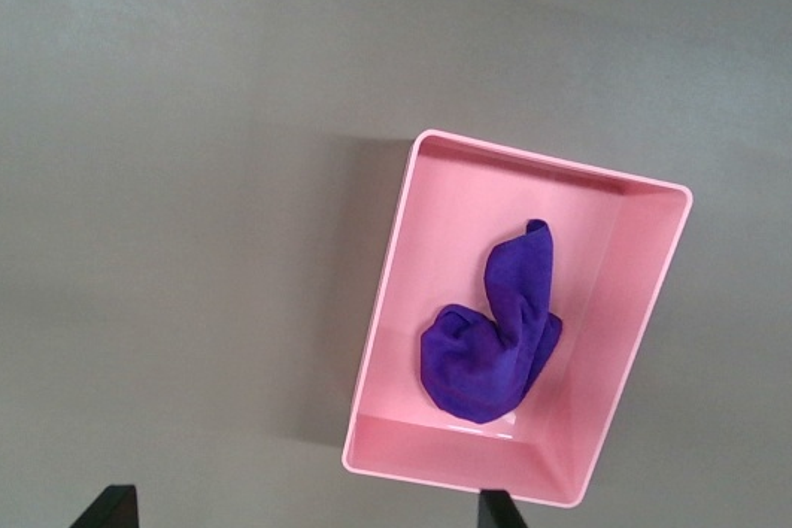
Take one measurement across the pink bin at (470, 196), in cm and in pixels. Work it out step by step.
Real size ≈ 24.9 cm
Edge pixels: (378, 296), (634, 355)
Apparent size = √((634 - 378)² + (355 - 296)²) = 263 px
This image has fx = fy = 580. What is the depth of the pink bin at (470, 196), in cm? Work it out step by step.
Depth = focal length × real size / apparent size = 580 × 24.9 / 263 = 54.9 cm
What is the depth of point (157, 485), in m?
0.665
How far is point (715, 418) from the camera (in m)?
0.650
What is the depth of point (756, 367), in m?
0.633
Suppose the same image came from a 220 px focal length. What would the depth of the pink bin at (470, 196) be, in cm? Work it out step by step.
Depth = focal length × real size / apparent size = 220 × 24.9 / 263 = 20.8 cm
